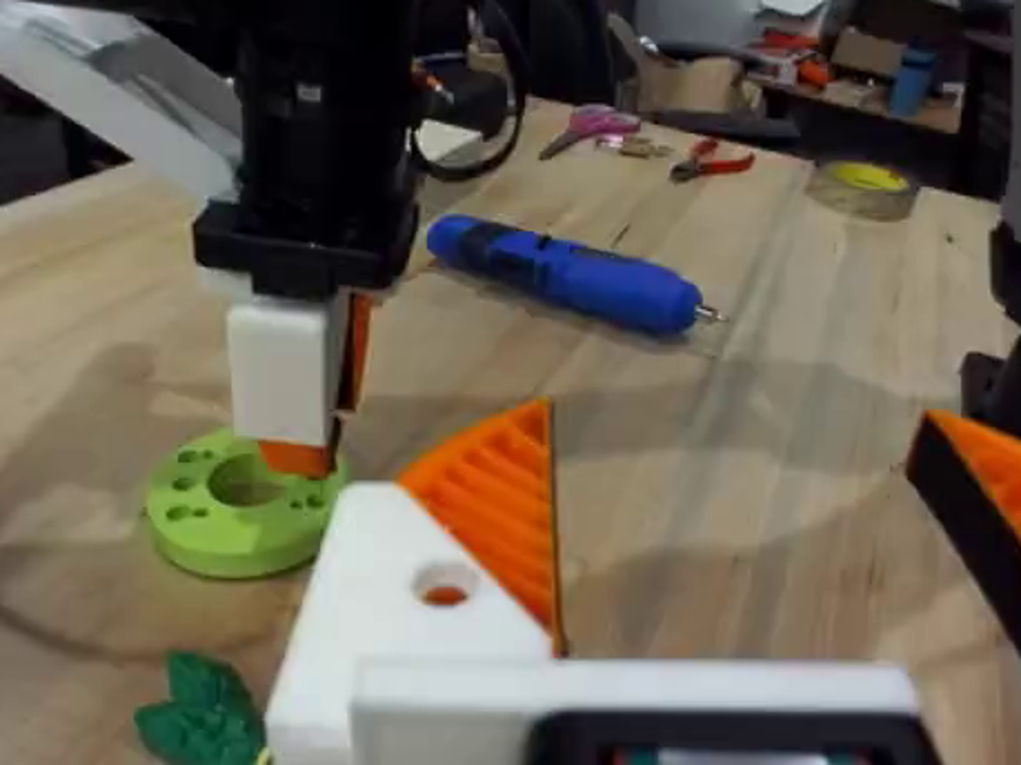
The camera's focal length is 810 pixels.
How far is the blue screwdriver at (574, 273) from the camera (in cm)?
54.4
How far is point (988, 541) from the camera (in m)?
0.161
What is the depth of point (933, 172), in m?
1.790
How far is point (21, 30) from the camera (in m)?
0.247
